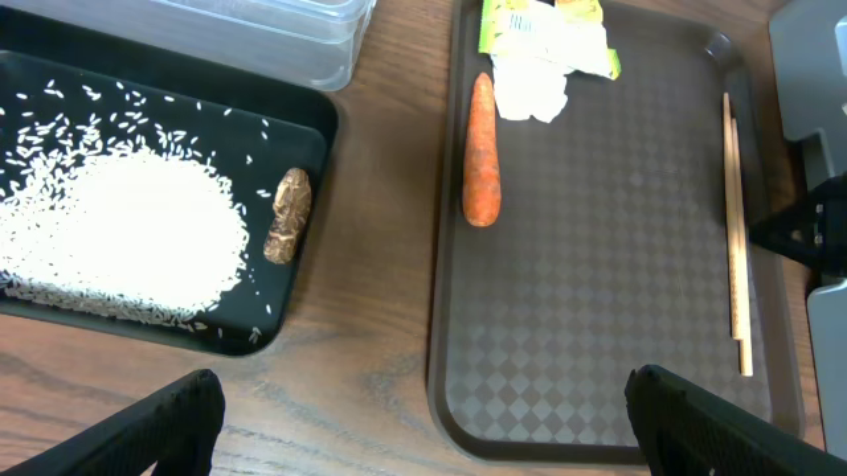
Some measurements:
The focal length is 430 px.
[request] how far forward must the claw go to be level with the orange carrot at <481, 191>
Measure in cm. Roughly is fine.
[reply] Looks like 23 cm.
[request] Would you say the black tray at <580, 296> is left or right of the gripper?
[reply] Right!
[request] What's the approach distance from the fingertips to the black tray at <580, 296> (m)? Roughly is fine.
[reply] Roughly 0.21 m ahead of the tips.
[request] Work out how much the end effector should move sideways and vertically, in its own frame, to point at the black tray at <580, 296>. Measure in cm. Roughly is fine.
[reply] To line the gripper up with the black tray at <580, 296> in its own frame, it should move 12 cm to the right and 12 cm down.
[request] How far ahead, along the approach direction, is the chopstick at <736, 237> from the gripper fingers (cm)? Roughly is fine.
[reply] That'd be 27 cm.
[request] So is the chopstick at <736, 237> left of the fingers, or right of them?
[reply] My answer: right.
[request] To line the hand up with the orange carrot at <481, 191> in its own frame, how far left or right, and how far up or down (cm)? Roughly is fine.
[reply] Shift 4 cm to the right and 4 cm down.
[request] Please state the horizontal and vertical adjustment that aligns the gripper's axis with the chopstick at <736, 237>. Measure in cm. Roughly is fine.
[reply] The in-plane displacement from the gripper axis to the chopstick at <736, 237> amounts to 28 cm to the right and 9 cm down.
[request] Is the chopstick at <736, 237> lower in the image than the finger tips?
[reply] No.
